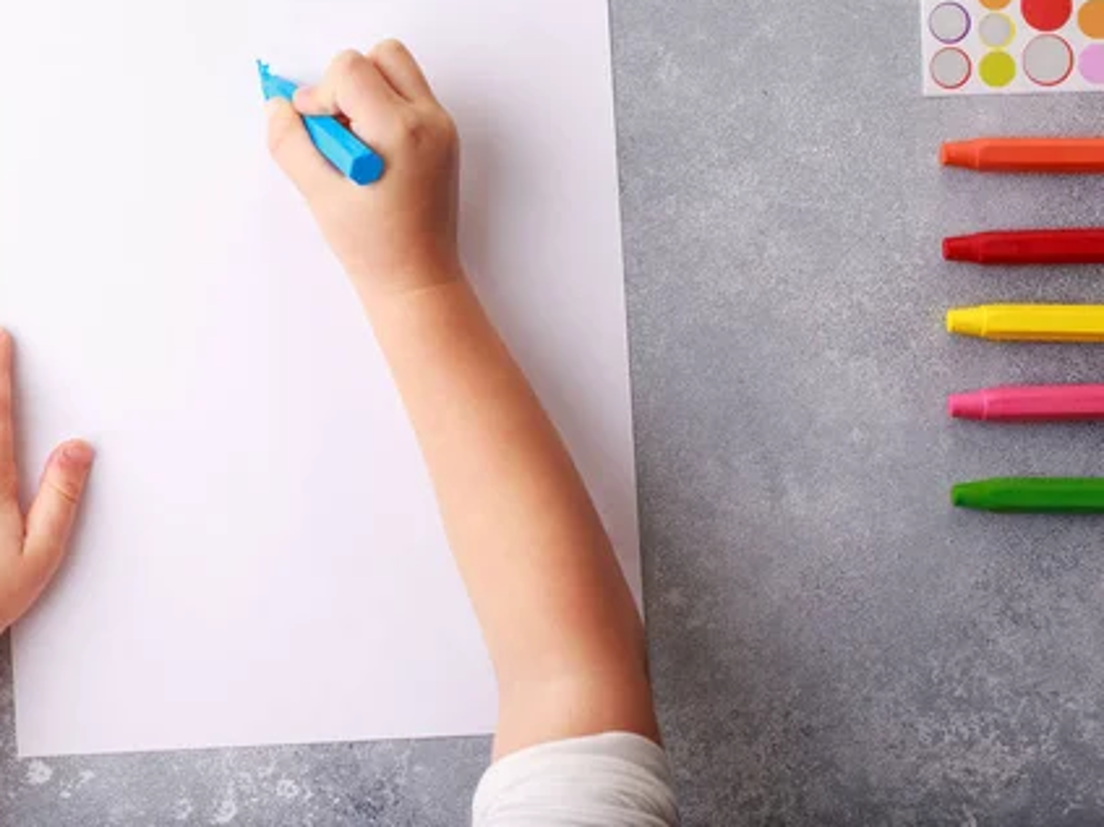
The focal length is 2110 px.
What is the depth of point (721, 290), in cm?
70.3
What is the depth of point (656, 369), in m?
0.701
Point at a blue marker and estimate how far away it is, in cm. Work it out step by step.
Pixel: (327, 134)
Opposite edges: (257, 66), (377, 178)
Apparent span = √((377 − 257)² + (178 − 66)²) = 164 px
Actual span ≈ 5.2 cm
Depth = focal length × actual span ÷ apparent span = 2110 × 5.2 ÷ 164 = 66.9 cm
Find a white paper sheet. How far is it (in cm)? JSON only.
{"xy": [246, 290], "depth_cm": 70.0}
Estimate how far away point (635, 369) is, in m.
0.701
